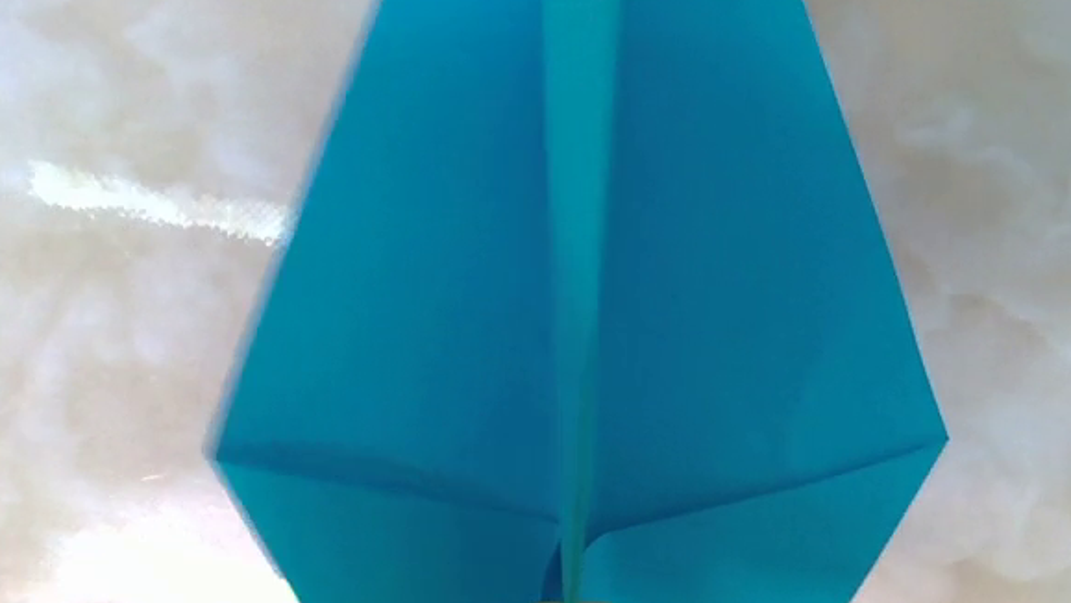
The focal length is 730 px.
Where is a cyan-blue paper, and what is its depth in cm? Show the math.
Location: (581, 348)
Edge pixels: (269, 295), (901, 295)
Size in pixels = 901 - 269 = 632 px
Actual size: about 10.6 cm
Depth = focal length * actual size / size in pixels = 730 * 10.6 / 632 = 12.2 cm
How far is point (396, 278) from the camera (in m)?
0.119
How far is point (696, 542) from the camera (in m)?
0.127
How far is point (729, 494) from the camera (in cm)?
12.7
